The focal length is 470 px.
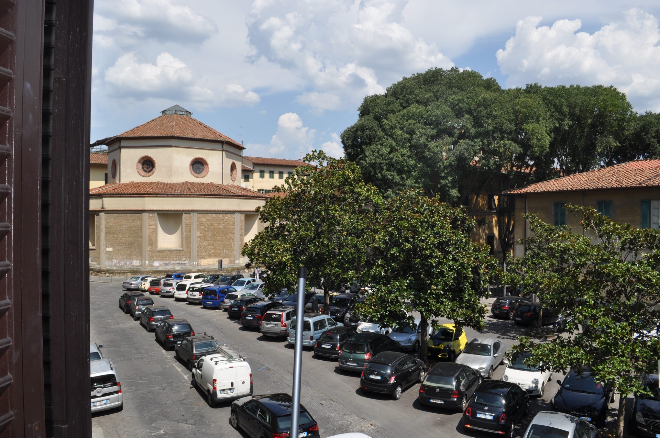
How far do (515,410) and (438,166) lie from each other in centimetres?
2835

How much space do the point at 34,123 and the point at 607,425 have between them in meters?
16.4

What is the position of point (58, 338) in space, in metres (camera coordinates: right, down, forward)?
(-1.94, 0.85, 3.37)

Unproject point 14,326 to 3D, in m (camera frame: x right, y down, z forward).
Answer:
(-1.89, 0.64, 2.82)

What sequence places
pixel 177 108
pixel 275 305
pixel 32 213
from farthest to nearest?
pixel 177 108 → pixel 275 305 → pixel 32 213

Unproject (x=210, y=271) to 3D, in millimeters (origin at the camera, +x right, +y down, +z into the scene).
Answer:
(-11930, 5253, 47156)

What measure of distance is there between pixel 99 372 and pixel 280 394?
5.57 meters

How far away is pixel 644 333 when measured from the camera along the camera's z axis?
12.5m

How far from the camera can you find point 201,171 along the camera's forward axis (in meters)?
51.4

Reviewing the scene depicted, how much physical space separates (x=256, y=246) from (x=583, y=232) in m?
18.0

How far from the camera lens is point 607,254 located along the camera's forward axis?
12.2 m

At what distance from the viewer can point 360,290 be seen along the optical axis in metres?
22.4

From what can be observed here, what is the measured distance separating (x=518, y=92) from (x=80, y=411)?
48166mm

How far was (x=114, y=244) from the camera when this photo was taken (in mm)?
46312

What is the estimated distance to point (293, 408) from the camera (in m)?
5.98

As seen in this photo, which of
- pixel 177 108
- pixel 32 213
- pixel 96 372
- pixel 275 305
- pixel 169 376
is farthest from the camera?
pixel 177 108

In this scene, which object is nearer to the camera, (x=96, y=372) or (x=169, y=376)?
(x=96, y=372)

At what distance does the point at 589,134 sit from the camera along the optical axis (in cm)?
4331

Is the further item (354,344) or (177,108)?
(177,108)

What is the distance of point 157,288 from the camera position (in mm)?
37156

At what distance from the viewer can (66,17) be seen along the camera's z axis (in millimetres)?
3549

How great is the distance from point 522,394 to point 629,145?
43.3 metres

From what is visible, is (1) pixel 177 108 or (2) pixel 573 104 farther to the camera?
(1) pixel 177 108
